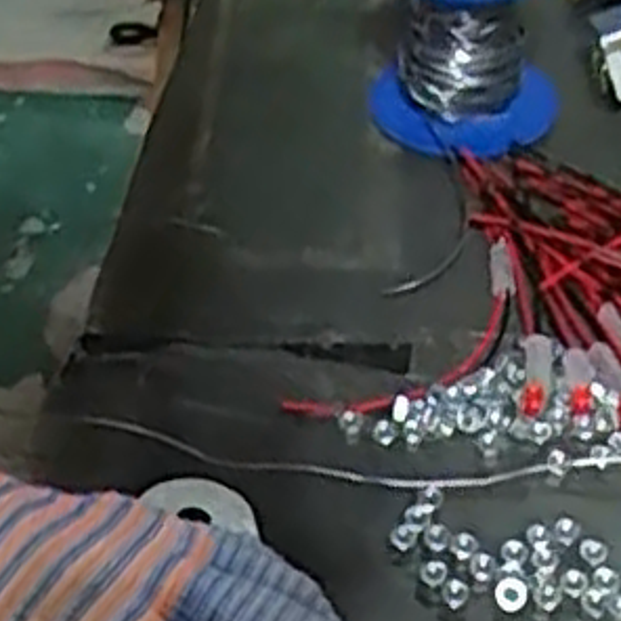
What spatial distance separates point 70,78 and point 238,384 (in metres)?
1.564

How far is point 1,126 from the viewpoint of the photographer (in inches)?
70.98

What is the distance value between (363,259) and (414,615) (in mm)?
133

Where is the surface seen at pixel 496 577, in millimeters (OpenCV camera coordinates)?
(44, 63, 300)

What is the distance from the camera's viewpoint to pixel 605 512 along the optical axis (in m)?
0.317

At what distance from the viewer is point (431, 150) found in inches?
17.32

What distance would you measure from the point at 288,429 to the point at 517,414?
60 millimetres

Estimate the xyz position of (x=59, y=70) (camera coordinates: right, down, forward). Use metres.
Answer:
(-0.348, -0.331, 1.867)

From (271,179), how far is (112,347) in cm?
8.7

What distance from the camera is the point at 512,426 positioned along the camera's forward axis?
1.109ft

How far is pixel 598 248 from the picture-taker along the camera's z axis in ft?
1.240

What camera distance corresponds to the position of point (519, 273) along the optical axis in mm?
386

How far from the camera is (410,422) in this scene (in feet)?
1.111

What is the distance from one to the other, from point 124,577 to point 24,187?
1.567 m

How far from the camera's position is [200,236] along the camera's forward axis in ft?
1.321

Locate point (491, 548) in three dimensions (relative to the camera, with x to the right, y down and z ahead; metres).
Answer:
(0.044, 0.057, 0.308)

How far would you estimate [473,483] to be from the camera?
1.063ft
